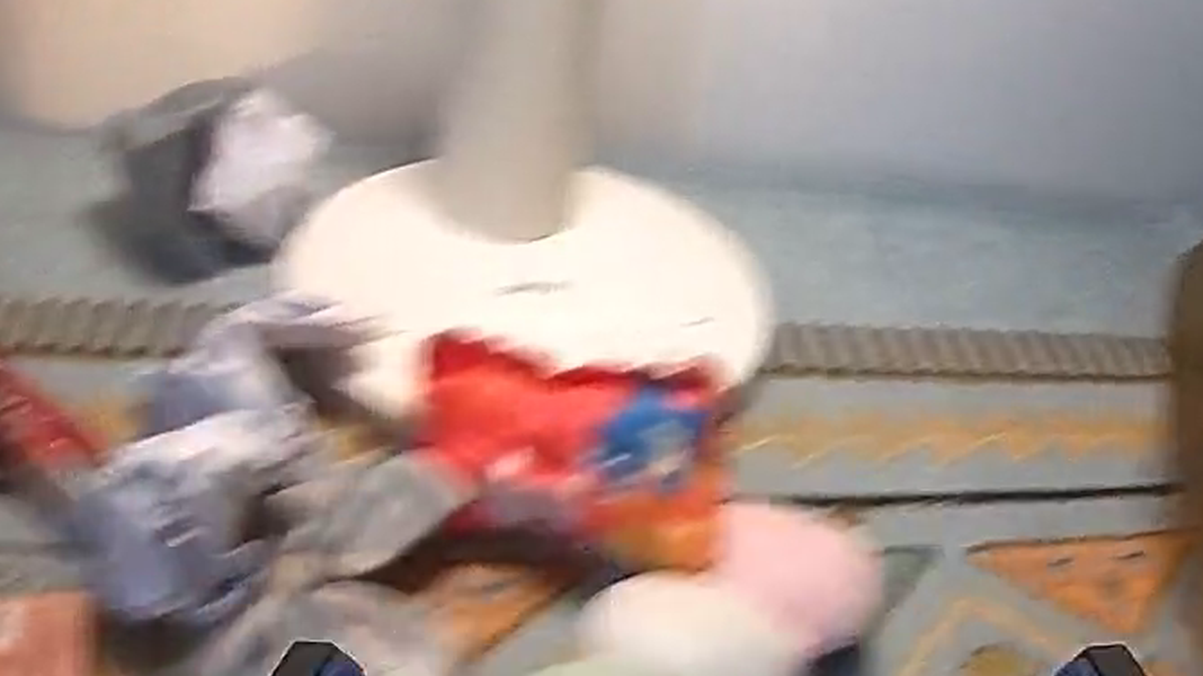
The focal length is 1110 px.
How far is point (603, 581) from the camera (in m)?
0.29
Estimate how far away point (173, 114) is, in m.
0.32
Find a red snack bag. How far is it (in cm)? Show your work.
Position in the image: (606, 459)
Endpoints: (419, 433), (725, 471)
Span in the image = sqrt((725 - 419)^2 + (471 - 433)^2) = 308 px
Physical span ≈ 8.0 cm
Distance = focal length * physical span / span in the image = 1110 * 8.0 / 308 = 28.8 cm
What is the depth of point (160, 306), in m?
0.34
